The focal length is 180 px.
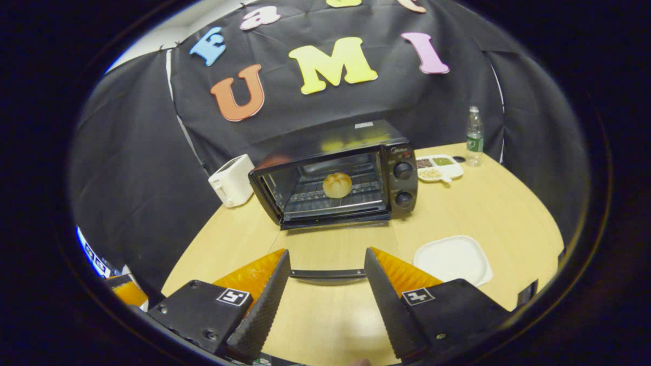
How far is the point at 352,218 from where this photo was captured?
1.242ft

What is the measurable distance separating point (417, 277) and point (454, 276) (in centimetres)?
22.4

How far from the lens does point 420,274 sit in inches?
3.50

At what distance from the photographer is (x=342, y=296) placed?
9.40 inches

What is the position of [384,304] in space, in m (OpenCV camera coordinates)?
(0.036, 0.086, 0.077)

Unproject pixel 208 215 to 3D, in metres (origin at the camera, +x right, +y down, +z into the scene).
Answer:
(-0.661, 0.207, 0.809)

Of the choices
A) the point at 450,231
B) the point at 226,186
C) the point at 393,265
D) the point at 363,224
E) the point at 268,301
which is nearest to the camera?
the point at 268,301

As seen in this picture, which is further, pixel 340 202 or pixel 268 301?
pixel 340 202

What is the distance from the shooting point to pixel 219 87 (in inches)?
24.52

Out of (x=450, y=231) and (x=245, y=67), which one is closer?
(x=450, y=231)

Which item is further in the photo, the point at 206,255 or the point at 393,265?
the point at 206,255

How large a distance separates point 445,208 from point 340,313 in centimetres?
34.3

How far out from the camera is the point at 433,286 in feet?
0.217

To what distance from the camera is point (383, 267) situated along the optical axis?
0.106 metres

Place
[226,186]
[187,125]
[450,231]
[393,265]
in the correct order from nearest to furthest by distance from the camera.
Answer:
[393,265]
[450,231]
[226,186]
[187,125]

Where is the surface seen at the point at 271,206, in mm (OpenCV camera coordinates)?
(-125, 62, 385)

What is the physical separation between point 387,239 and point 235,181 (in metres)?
0.520

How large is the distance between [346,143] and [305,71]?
1.891 feet

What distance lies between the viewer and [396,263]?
4.32 inches

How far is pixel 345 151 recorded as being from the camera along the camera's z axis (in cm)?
29.9

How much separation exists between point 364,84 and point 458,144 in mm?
512

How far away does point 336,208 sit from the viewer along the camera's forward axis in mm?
396

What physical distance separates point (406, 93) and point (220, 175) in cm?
83.4
